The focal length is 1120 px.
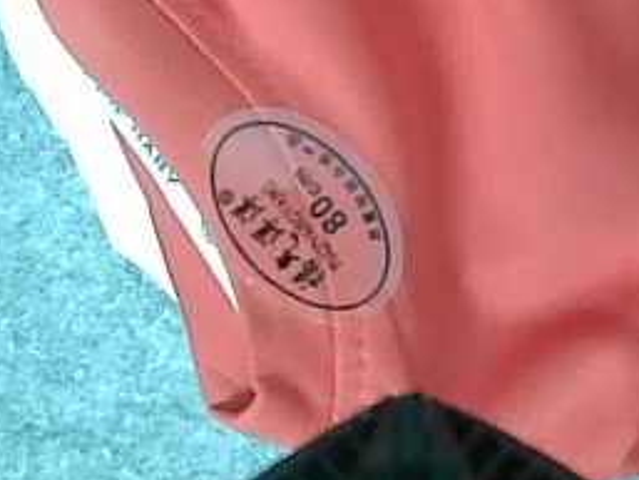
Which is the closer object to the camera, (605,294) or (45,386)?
(605,294)

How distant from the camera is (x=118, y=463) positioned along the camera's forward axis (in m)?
0.26

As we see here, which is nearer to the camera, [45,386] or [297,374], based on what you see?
[297,374]

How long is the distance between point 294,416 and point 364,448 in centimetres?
5.8

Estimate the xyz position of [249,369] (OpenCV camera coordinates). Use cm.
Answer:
(-1.1, 2.0, 18.1)

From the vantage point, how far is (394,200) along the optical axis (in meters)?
0.18

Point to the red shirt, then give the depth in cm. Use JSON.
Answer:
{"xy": [550, 11], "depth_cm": 17.9}

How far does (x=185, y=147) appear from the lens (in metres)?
0.18

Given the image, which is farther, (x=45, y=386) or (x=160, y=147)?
(x=45, y=386)

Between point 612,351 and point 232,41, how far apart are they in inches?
3.23

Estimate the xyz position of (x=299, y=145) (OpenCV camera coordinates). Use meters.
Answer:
(-0.003, -0.015, 0.176)

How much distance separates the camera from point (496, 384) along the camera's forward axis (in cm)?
18.9

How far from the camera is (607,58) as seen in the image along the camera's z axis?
18.1 cm

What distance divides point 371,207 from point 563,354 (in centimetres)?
4.4

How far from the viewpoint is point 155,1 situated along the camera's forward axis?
7.05 inches

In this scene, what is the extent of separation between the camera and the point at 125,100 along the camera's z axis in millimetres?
179

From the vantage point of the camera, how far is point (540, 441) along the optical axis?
0.19 m

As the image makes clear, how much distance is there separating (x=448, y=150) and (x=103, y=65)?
0.06 m
